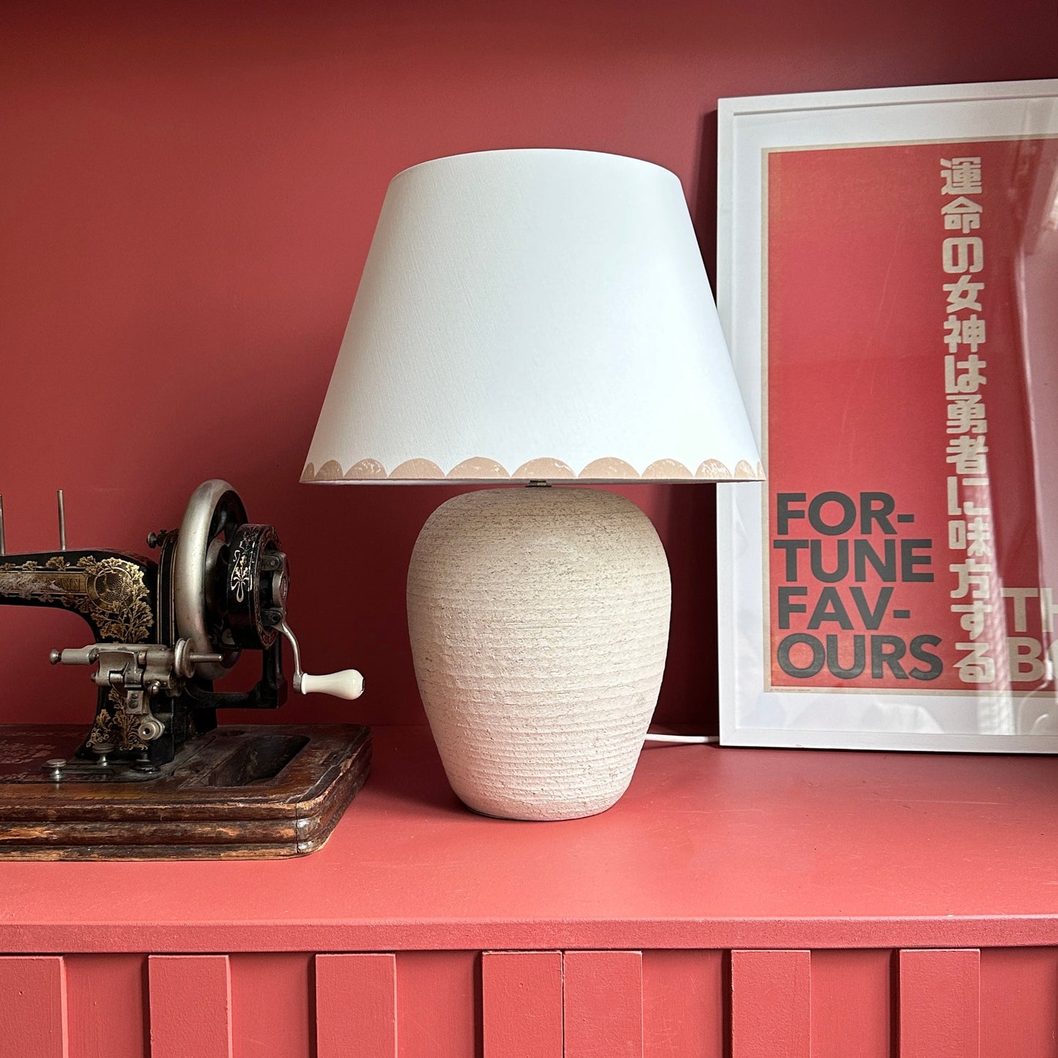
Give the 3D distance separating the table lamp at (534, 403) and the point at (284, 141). 0.56 m
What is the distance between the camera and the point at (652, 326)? 1.26 m
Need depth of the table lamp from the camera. 1.23 m
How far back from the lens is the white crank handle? 1.35 m
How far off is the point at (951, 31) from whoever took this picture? 1.58 m
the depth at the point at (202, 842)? 1.26 m
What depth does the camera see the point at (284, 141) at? 1.63 m
